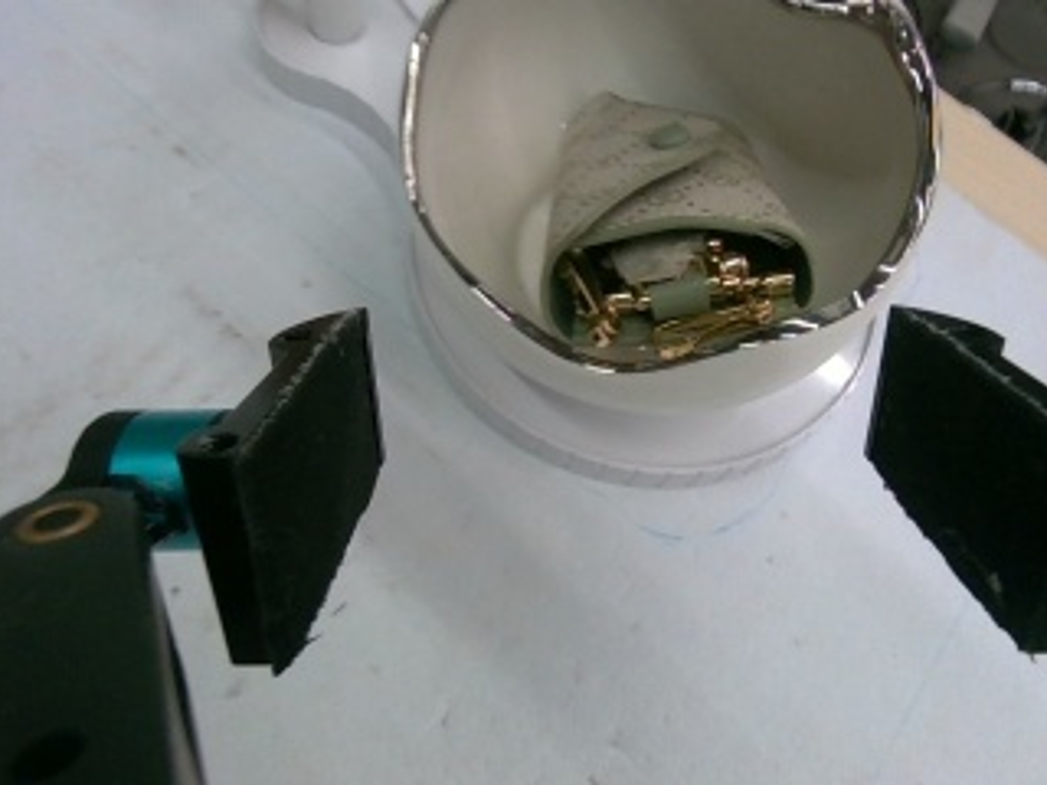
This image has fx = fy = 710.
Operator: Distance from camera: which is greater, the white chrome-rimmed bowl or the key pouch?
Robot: The white chrome-rimmed bowl.
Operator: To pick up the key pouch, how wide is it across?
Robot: 56 mm.
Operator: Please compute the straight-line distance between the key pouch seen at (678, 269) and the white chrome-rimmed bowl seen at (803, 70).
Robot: 71 mm.
